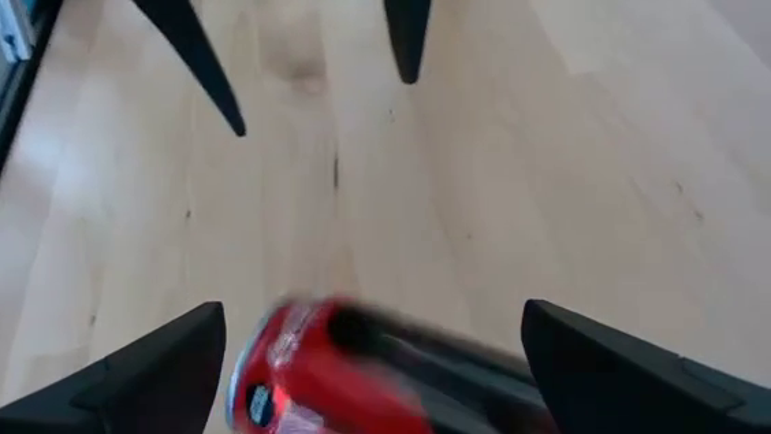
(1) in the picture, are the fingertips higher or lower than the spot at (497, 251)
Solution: In the picture, the fingertips appear lower than the spot at (497, 251).
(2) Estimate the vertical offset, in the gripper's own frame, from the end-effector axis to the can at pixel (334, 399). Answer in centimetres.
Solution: Shift 3.0cm down.
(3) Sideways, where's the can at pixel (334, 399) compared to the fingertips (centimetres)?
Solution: 1.1cm left, more or less.
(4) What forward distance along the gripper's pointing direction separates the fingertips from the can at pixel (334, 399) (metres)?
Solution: 0.010m forward.
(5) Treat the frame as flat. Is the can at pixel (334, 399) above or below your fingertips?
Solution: In the frame, the can at pixel (334, 399) is below the fingertips.
